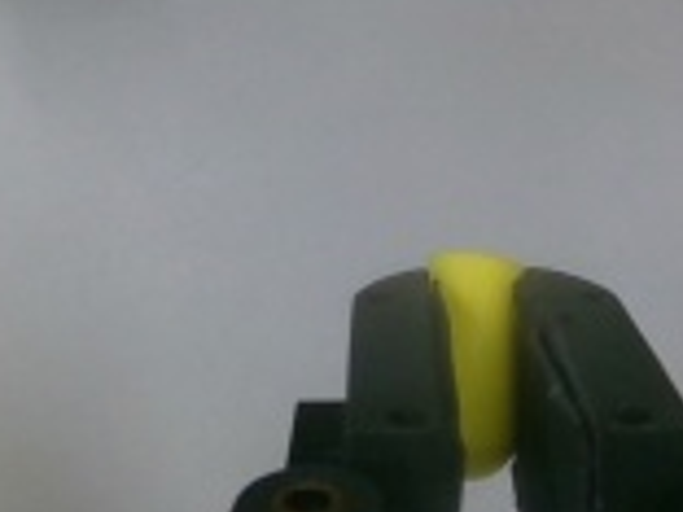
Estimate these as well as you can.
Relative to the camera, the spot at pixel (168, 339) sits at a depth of 22.0 cm.
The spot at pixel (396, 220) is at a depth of 23.0 cm.
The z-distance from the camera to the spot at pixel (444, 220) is 22.9 cm.
